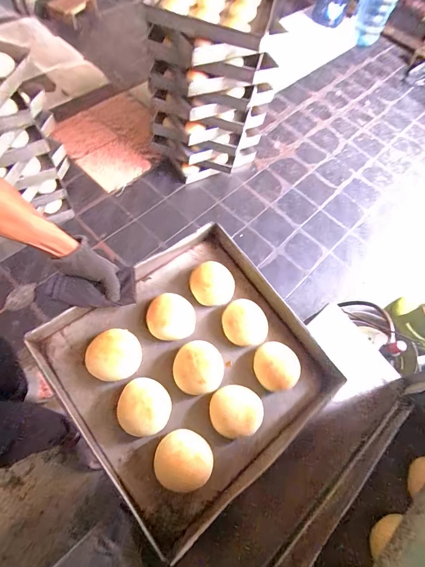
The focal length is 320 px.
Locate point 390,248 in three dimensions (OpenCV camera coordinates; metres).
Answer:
(1.037, -0.204, 1.841)

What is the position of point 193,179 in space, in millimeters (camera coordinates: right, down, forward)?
(-108, -586, 1792)

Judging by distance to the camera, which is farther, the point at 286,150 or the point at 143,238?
the point at 286,150

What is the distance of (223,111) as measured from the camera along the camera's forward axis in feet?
4.857

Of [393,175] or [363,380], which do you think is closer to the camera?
[363,380]

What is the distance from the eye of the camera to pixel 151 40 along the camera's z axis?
1.284 metres

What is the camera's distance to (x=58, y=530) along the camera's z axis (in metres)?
1.051

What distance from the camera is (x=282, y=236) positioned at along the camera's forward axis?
1.681 m

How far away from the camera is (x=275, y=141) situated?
200.8 cm

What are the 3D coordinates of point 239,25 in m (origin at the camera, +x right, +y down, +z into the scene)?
(0.111, -1.059, 1.302)

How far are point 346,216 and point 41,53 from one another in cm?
229.6

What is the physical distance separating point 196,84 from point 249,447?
1.360m

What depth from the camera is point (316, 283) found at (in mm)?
1602

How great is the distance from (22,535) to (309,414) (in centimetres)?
106.9

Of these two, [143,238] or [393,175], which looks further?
[393,175]

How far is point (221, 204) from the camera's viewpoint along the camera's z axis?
1.742m

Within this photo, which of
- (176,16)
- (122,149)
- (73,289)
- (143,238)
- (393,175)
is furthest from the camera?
(393,175)

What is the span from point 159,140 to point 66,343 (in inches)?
56.57

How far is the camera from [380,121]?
2242 mm

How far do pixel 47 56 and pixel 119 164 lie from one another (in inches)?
43.81

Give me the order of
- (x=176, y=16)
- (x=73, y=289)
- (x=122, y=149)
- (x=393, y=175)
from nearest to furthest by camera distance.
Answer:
(x=73, y=289)
(x=176, y=16)
(x=122, y=149)
(x=393, y=175)

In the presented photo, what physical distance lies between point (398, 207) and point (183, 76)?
1393 millimetres

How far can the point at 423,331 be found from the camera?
4.100 feet
